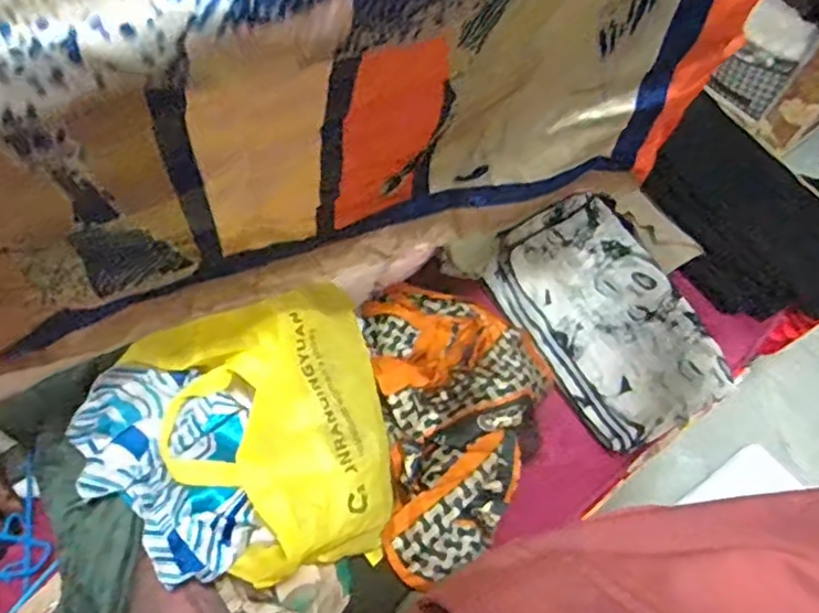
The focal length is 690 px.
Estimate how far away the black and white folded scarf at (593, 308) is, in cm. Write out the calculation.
Edge pixels: (529, 220), (683, 426)
Physical size ≈ 37.5 cm
Size in the image = √((683 − 529)² + (426 − 220)²) = 257 px
Distance = focal length × physical size / size in the image = 690 × 37.5 / 257 = 100.7 cm
